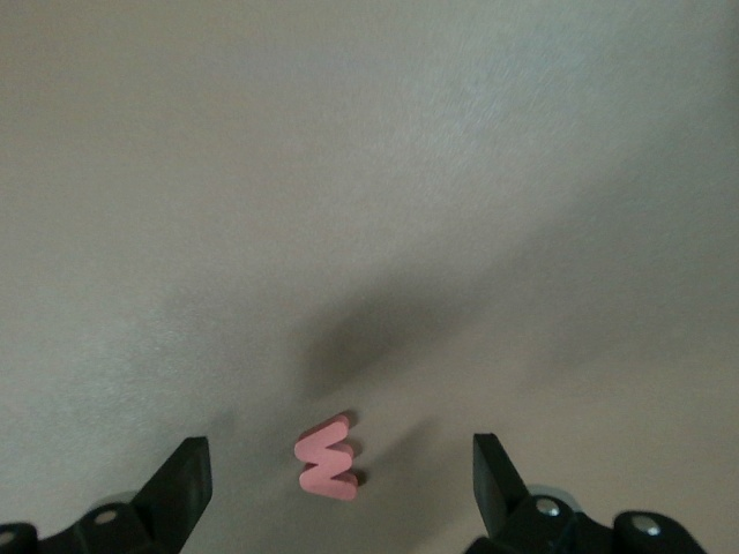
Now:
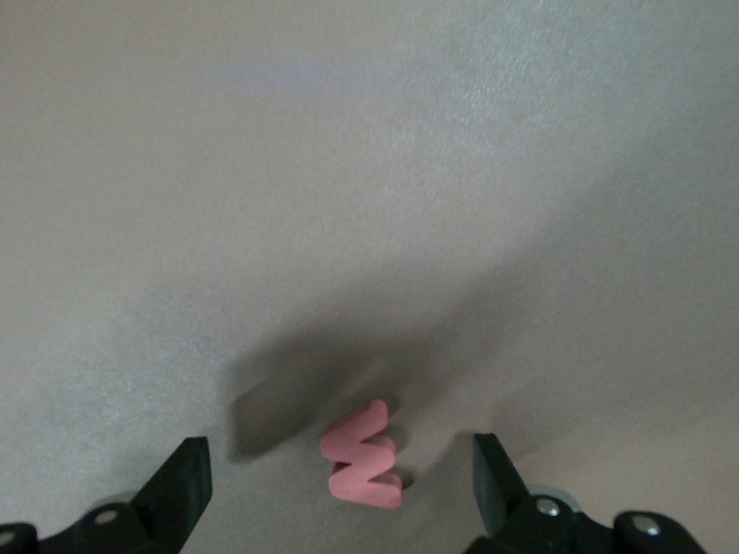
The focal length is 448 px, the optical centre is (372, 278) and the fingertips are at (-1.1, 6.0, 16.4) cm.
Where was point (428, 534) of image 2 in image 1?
[377, 522]
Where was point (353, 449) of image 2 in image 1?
[320, 453]
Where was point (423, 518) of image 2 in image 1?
[373, 509]
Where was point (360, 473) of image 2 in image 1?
[325, 472]
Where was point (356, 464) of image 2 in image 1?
[321, 465]
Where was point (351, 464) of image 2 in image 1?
[317, 465]
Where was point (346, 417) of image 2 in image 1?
[316, 427]
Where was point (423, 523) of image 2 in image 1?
[372, 513]
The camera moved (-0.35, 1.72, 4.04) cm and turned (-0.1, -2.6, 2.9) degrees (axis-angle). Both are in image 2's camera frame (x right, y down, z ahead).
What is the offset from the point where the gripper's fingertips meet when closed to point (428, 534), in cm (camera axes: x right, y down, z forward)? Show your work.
In image 1: (377, 522)
Lens distortion: small, but the point shifts too little to triangulate reliably
Depth by eye ≈ 15.8 cm
Right of the camera = (x − centre x) × depth / focal length = (428 − 372) × 15.8 / 448 = 2.0 cm
Down from the camera = (y − centre y) × depth / focal length = (534 − 278) × 15.8 / 448 = 9.0 cm
Offset = (right, down, depth) − fingertips = (2.0, 9.0, 15.8) − (-1.1, 6.0, 16.4) = (3.1, 3.0, -0.6) cm
Would the fingertips close on that exact spot? no
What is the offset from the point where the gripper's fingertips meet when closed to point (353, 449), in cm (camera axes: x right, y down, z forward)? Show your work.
In image 1: (320, 453)
Lens distortion: small
Without the rotation = (320, 453) rotated by (0.1, 2.6, -2.9) degrees = (349, 453)
Parallax in x = 349 − 353 = -4 px, too small to triangulate
Depth by eye ≈ 14.8 cm
Right of the camera = (x − centre x) × depth / focal length = (353 − 372) × 14.8 / 448 = -0.6 cm
Down from the camera = (y − centre y) × depth / focal length = (449 − 278) × 14.8 / 448 = 5.6 cm
Offset = (right, down, depth) − fingertips = (-0.6, 5.6, 14.8) − (-1.1, 6.0, 16.4) = (0.5, -0.4, -1.6) cm
Would the fingertips close on that exact spot? yes
